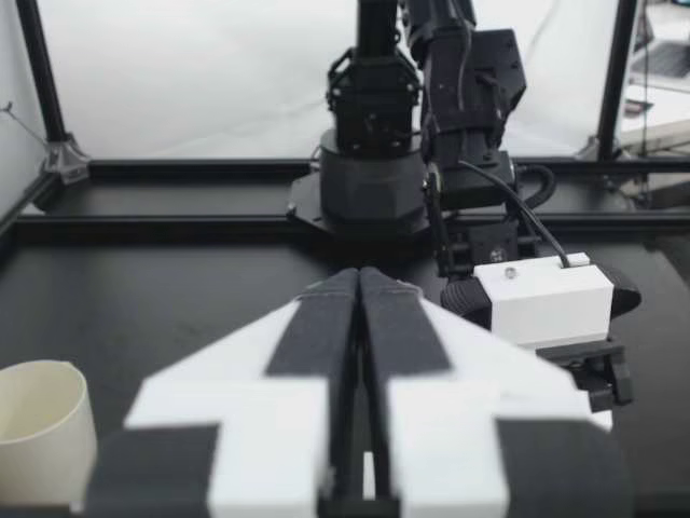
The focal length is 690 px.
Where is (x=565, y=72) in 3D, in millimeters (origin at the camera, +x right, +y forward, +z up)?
(258, 889, 236)

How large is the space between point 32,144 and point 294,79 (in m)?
0.34

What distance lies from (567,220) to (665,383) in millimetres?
264

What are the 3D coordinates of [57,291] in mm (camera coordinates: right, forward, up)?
(-296, 659, -35)

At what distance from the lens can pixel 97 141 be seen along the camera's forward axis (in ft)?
3.02

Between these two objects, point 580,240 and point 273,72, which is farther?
point 273,72

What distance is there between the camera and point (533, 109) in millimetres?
913

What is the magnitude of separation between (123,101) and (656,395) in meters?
0.72

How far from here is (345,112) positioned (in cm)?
63.7

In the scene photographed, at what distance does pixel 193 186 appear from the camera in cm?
86.0

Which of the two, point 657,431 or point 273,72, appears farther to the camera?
point 273,72

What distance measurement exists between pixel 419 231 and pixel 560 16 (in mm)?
365

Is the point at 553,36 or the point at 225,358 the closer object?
the point at 225,358

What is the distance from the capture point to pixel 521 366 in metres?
0.07

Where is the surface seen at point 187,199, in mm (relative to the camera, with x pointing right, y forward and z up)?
(-216, 829, 68)

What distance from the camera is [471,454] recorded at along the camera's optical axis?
5.7cm

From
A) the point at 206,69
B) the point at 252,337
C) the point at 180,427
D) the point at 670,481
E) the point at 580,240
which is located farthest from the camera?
the point at 206,69

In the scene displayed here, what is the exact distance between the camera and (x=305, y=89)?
905 millimetres

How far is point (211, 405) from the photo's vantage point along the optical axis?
0.06 meters

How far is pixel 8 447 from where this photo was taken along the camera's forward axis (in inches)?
15.34

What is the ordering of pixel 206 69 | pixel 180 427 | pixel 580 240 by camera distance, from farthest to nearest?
pixel 206 69 → pixel 580 240 → pixel 180 427

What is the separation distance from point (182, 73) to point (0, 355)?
0.45m

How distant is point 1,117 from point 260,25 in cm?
32.0
